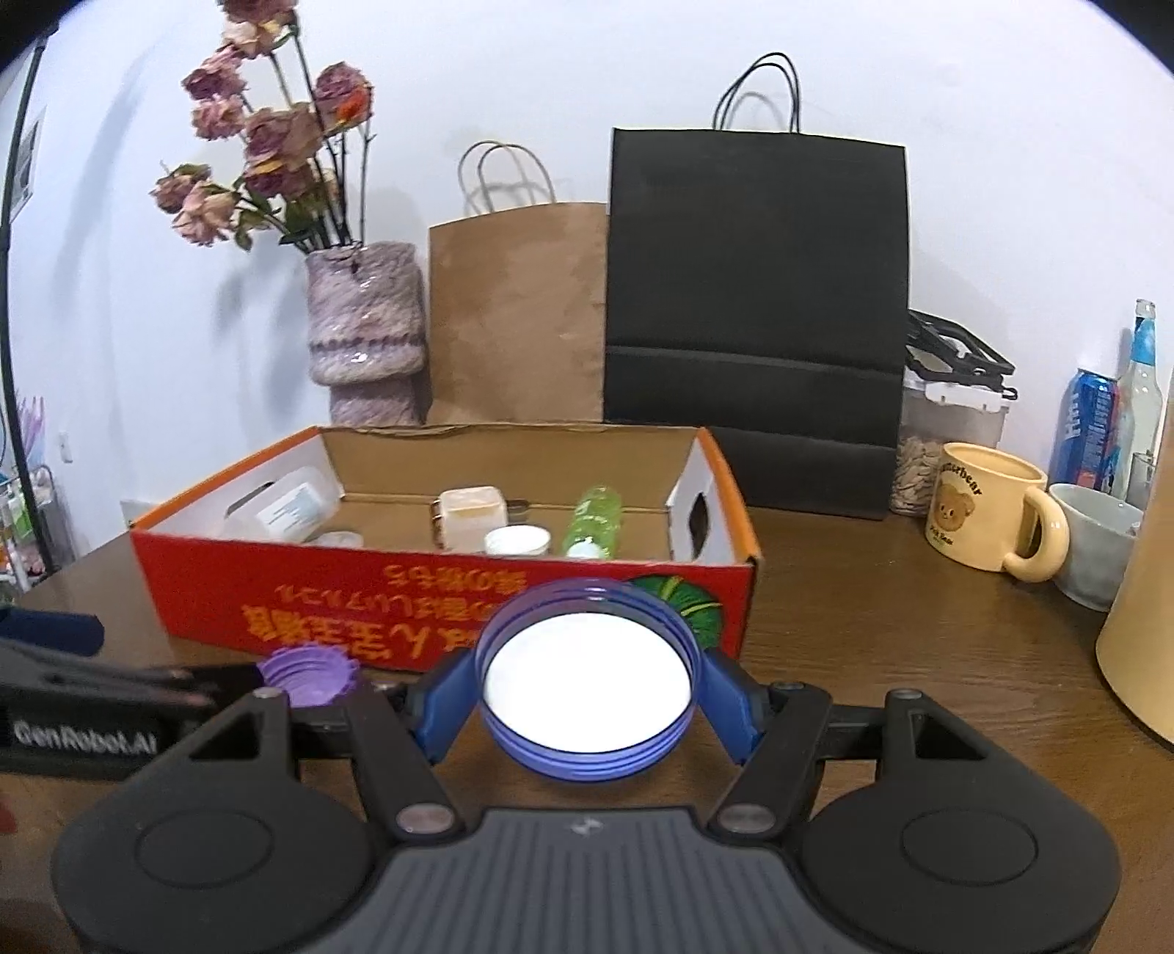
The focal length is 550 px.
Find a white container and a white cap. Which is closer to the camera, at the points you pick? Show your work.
White container: pixel (939, 412), depth ≈ 38.5 cm
White cap: pixel (519, 538), depth ≈ 34.6 cm
Depths: 34.6 < 38.5
Answer: white cap
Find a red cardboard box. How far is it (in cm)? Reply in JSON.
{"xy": [401, 601], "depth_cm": 22.0}
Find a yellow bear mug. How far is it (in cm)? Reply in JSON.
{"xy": [988, 508], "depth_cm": 32.2}
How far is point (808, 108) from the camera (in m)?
0.395
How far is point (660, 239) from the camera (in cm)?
40.3
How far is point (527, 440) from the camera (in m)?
0.423
